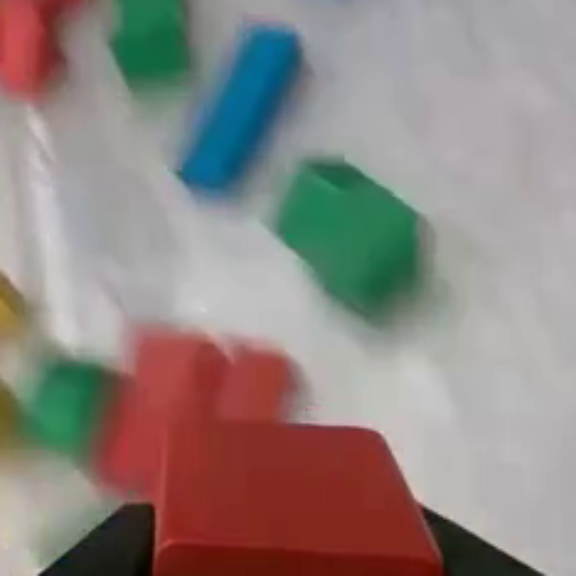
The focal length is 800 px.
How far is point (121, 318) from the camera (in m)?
0.315
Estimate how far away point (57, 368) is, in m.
0.292
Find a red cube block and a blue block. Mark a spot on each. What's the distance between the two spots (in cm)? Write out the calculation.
Red cube block: at (296, 574), depth ≈ 8.3 cm
Blue block: at (242, 114), depth ≈ 31.9 cm
Gap across the image ≈ 13.6 cm
Depth gap = 31.9 - 8.3 = 23.6 cm
Distance = sqrt(gap across the image^2 + depth gap^2) = sqrt(13.6^2 + 23.6^2) = 27.2 cm
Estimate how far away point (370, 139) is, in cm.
31.5
